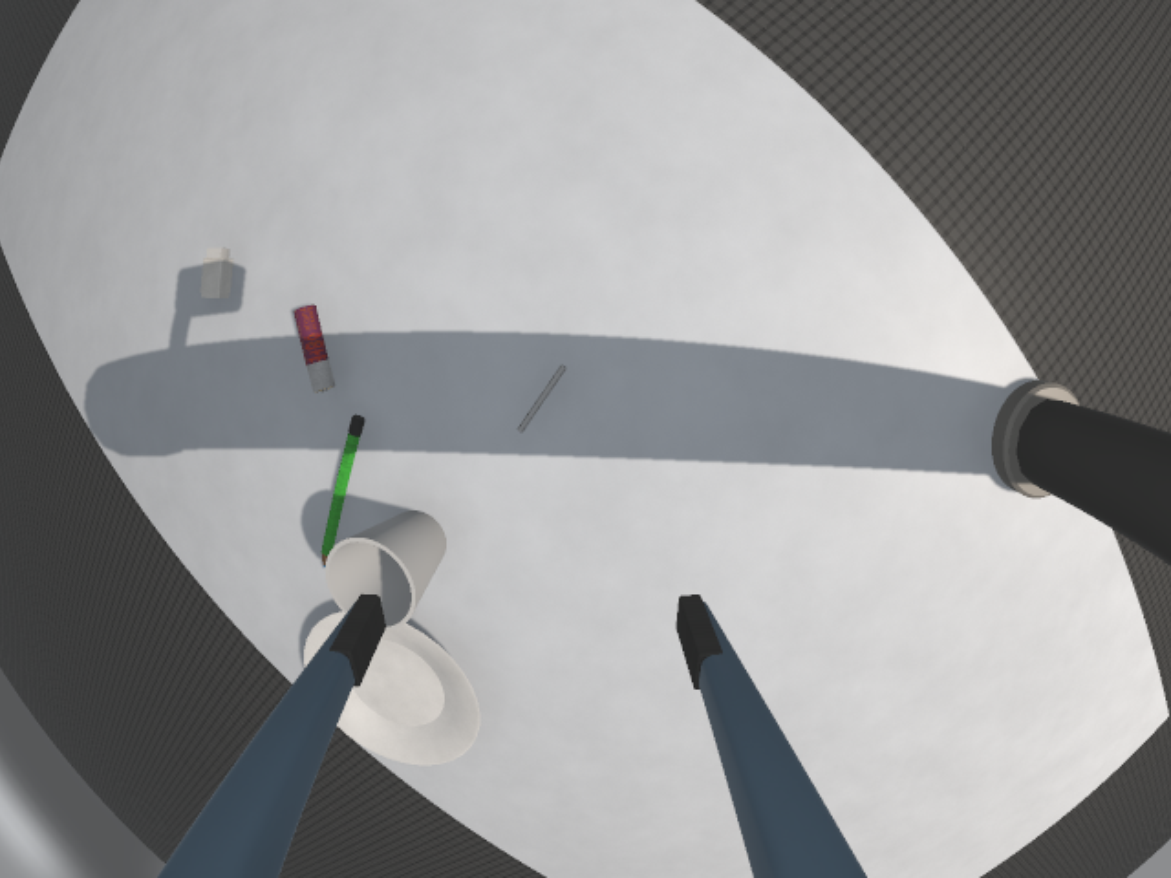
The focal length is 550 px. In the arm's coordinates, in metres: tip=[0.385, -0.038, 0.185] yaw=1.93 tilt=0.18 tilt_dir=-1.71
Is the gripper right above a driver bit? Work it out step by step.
Driver bit: pixel (542, 397)
Spot straight below the gripper: (612, 424)
Error right in the picture ≈ -0.048 m
Error up in the picture ≈ 0.018 m
Picture right, in the arm's axes = (cos(yaw), sin(yaw)) = (cos(1.93), sin(1.93)) = (-0.352, 0.936)
Picture up, in the arm's axes = (-sin(yaw), cos(yaw)) = (-0.936, -0.352)
Move = error right · picture right + error up · picture up = -0.048 · (-0.352, 0.936) + 0.018 · (-0.936, -0.352) = (0.000, -0.051) m
Goal = tip + move = (0.385, -0.038) + (0.000, -0.051) = (0.385, -0.089) m
Distance to move = √(0.000² + (-0.051)²) = 0.051 m
Lined up (within 0.02 m)? 0.051 ≥ 0.02, so no
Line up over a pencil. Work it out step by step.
Pencil: pixel (343, 483)
Spot straight below the gripper: (612, 424)
Error right in the picture ≈ -0.208 m
Error up in the picture ≈ -0.049 m
Picture right, in the arm's axes = (cos(yaw), sin(yaw)) = (cos(1.93), sin(1.93)) = (-0.352, 0.936)
Picture up, in the arm's axes = (-sin(yaw), cos(yaw)) = (-0.936, -0.352)
Move = error right · picture right + error up · picture up = -0.208 · (-0.352, 0.936) + (-0.049) · (-0.936, -0.352) = (0.119, -0.177) m
Goal = tip + move = (0.385, -0.038) + (0.119, -0.177) = (0.504, -0.215) m
Distance to move = √(0.119² + (-0.177)²) = 0.213 m
Lined up before the move (within 0.02 m)? 0.213 ≥ 0.02, so no
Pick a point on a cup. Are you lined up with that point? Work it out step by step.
Cup: pixel (379, 571)
Spot straight below the gripper: (612, 424)
Error right in the picture ≈ -0.169 m
Error up in the picture ≈ -0.109 m
Picture right, in the arm's axes = (cos(yaw), sin(yaw)) = (cos(1.93), sin(1.93)) = (-0.352, 0.936)
Picture up, in the arm's axes = (-sin(yaw), cos(yaw)) = (-0.936, -0.352)
Move = error right · picture right + error up · picture up = -0.169 · (-0.352, 0.936) + (-0.109) · (-0.936, -0.352) = (0.162, -0.120) m
Goal = tip + move = (0.385, -0.038) + (0.162, -0.120) = (0.547, -0.158) m
Distance to move = √(0.162² + (-0.120)²) = 0.202 m
Lined up (within 0.02 m)? 0.202 ≥ 0.02, so no
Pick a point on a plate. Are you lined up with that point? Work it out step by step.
Plate: pixel (407, 697)
Spot straight below the gripper: (612, 424)
Error right in the picture ≈ -0.182 m
Error up in the picture ≈ -0.254 m
Picture right, in the arm's axes = (cos(yaw), sin(yaw)) = (cos(1.93), sin(1.93)) = (-0.352, 0.936)
Picture up, in the arm's axes = (-sin(yaw), cos(yaw)) = (-0.936, -0.352)
Move = error right · picture right + error up · picture up = -0.182 · (-0.352, 0.936) + (-0.254) · (-0.936, -0.352) = (0.302, -0.081) m
Goal = tip + move = (0.385, -0.038) + (0.302, -0.081) = (0.687, -0.119) m
Distance to move = √(0.302² + (-0.081)²) = 0.313 m
Lined up (within 0.02 m)? 0.313 ≥ 0.02, so no
